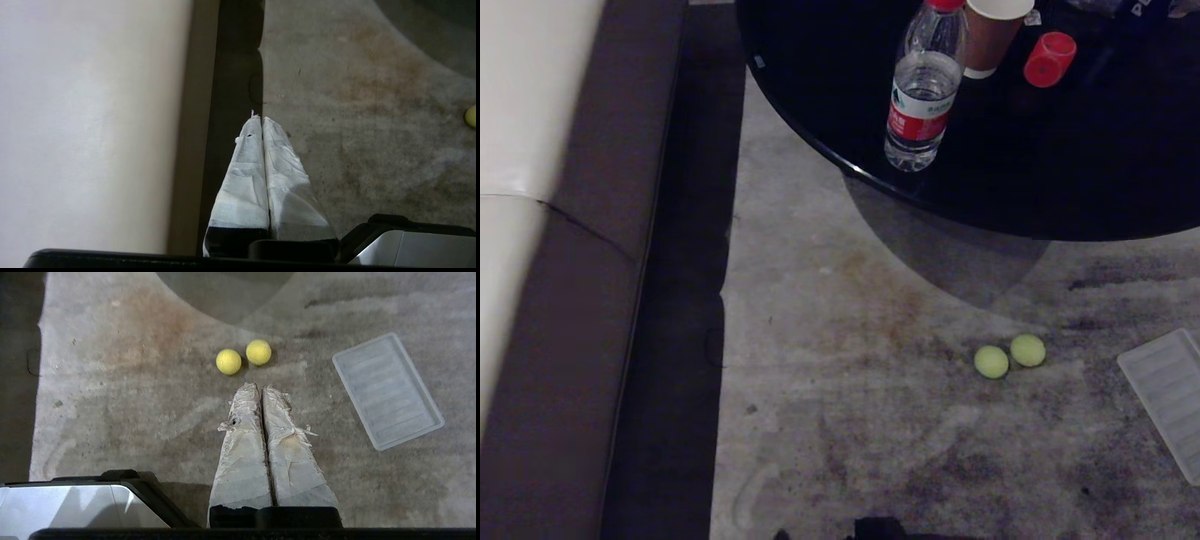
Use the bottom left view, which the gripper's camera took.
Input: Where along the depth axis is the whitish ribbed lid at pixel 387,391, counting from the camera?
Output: 62.6 cm
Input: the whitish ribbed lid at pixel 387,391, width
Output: 18.7 cm
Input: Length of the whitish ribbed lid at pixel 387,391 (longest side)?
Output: 27.6 cm
